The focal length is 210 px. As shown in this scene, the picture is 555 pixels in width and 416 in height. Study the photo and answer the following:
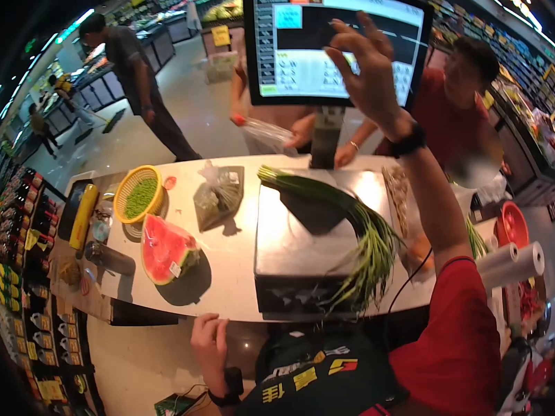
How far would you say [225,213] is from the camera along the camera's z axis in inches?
26.95

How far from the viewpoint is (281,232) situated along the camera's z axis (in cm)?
50.6

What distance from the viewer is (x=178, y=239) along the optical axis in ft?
1.816

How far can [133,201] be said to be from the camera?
735 millimetres

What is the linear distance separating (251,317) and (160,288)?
1.079ft

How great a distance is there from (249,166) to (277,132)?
174 mm

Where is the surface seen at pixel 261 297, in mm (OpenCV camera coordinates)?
(-43, 227, 512)

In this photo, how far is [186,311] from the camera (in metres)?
0.586

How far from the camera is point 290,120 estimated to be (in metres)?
0.803

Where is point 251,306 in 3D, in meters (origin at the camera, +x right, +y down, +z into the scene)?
(-0.082, 0.293, 0.586)

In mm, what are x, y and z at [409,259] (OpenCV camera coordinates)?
(425, 168, 581)

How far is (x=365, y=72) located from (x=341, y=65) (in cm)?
3.2

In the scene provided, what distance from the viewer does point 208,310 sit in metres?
0.587

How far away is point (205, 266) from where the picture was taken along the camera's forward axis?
24.95 inches

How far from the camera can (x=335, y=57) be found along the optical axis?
0.204 m
